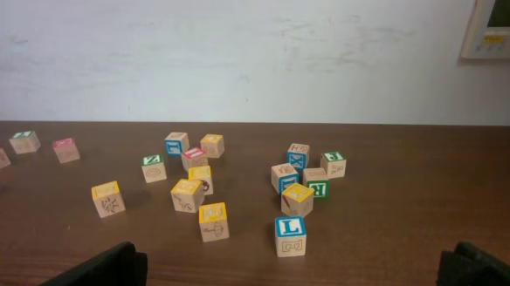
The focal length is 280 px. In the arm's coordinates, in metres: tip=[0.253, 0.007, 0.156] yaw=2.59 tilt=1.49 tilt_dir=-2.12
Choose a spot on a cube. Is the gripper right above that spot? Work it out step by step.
Cube: pixel (106, 192)
Going straight down, the gripper lands: below the picture
Offset right in the picture ≈ -0.229 m
Offset up in the picture ≈ 0.230 m
Picture right, in the arm's axes = (cos(yaw), sin(yaw)) = (cos(2.59), sin(2.59)) = (-0.852, 0.524)
Picture up, in the arm's axes = (-sin(yaw), cos(yaw)) = (-0.524, -0.852)
Move = offset right × picture right + offset up × picture up = -0.229 × (-0.852, 0.524) + 0.230 × (-0.524, -0.852) = (0.075, -0.316) m
New position = tip + move = (0.253, 0.007) + (0.075, -0.316) = (0.328, -0.309) m
Distance to move = √(0.075² + (-0.316)²) = 0.325 m
Lined up (within 0.02 m)? 0.325 ≥ 0.02, so no
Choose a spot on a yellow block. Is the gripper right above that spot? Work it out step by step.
Yellow block: pixel (212, 210)
Going straight down, the gripper lands: below the picture
Offset right in the picture ≈ -0.079 m
Offset up in the picture ≈ 0.192 m
Picture right, in the arm's axes = (cos(yaw), sin(yaw)) = (cos(2.59), sin(2.59)) = (-0.852, 0.524)
Picture up, in the arm's axes = (-sin(yaw), cos(yaw)) = (-0.524, -0.852)
Move = offset right × picture right + offset up × picture up = -0.079 × (-0.852, 0.524) + 0.192 × (-0.524, -0.852) = (-0.033, -0.205) m
New position = tip + move = (0.253, 0.007) + (-0.033, -0.205) = (0.220, -0.198) m
Distance to move = √((-0.033)² + (-0.205)²) = 0.208 m
Lined up (within 0.02 m)? 0.208 ≥ 0.02, so no
